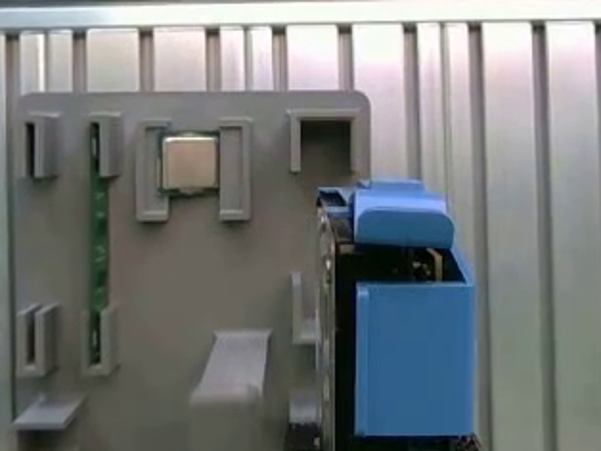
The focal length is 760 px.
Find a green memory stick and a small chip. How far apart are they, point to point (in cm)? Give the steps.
Green memory stick: pixel (96, 220), depth: about 42.3 cm
Small chip: pixel (190, 165), depth: about 43.3 cm
Gap in the image plane: about 5.9 cm
Depth gap = 43.3 - 42.3 = 1.0 cm
Distance = sqrt(gap in the image plane^2 + depth gap^2) = sqrt(5.9^2 + 1.0^2) = 6.0 cm
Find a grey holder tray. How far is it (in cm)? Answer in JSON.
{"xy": [182, 297], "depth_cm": 44.1}
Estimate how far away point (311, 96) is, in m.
0.45
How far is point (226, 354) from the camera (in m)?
0.40
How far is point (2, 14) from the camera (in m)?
0.45
